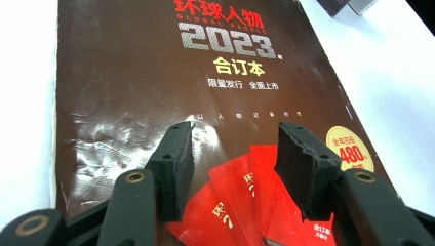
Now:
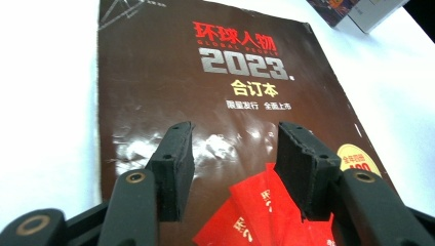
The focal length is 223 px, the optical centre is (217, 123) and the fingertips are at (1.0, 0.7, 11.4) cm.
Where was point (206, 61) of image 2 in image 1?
[185, 36]
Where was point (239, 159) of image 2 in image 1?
[220, 140]
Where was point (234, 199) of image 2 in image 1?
[213, 183]
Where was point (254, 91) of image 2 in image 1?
[239, 70]
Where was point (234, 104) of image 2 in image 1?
[216, 82]
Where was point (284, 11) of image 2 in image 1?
out of view
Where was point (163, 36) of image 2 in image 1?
[138, 8]
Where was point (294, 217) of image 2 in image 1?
[280, 202]
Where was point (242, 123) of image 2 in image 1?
[225, 103]
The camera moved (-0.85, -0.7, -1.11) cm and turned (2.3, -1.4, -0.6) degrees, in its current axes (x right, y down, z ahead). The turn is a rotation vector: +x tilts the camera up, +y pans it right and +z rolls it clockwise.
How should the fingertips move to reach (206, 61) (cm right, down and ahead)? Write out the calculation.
Match in image 1: (185, 36)
Lens distortion: small
Corrected for the turn = (185, 36) rotated by (-2.3, 1.4, 0.6) degrees = (192, 46)
Shift in y = 46 - 61 = -15 px
Pixels from centre = 46 - 123 = -77 px
Depth = (focal length × move down - pixels from centre × move ahead) / shift = (223 × (-0.7) - (-77) × (-1.11)) / (-15) = (-156.1 - 85.47) / (-15) = -241.57 / (-15) = 16.1 cm
Right of the camera = (x - centre x) × depth / focal length = (206 - 217) × 16.1 / 223 = -0.8 cm
Down from the camera = (y - centre y) × depth / focal length = (61 - 123) × 16.1 / 223 = -4.5 cm
From the fingertips = (right, down, depth) - fingertips = (-0.8, -4.5, 16.1) - (1.0, 0.7, 11.4) = (-1.8, -5.2, 4.7) cm
If I closed now, would that point be between the fingertips? no
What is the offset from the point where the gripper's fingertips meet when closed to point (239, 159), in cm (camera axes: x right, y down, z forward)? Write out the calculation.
Match in image 1: (220, 140)
Lens distortion: small
Corrected for the turn = (220, 140) rotated by (-2.3, 1.4, 0.6) degrees = (225, 149)
Shift in x = 225 - 239 = -14 px
Pixels from centre = 225 - 217 = 8 px
Depth = (focal length × move right - pixels from centre × move ahead) / shift = (223 × (-0.85) - 8 × (-1.11)) / (-14) = (-189.55 - (-8.88)) / (-14) = -180.67 / (-14) = 12.9 cm
Right of the camera = (x - centre x) × depth / focal length = (239 - 217) × 12.9 / 223 = 1.3 cm
Down from the camera = (y - centre y) × depth / focal length = (159 - 123) × 12.9 / 223 = 2.1 cm
From the fingertips = (right, down, depth) - fingertips = (1.3, 2.1, 12.9) - (1.0, 0.7, 11.4) = (0.3, 1.4, 1.5) cm
If I closed now, would that point be between the fingertips? maybe
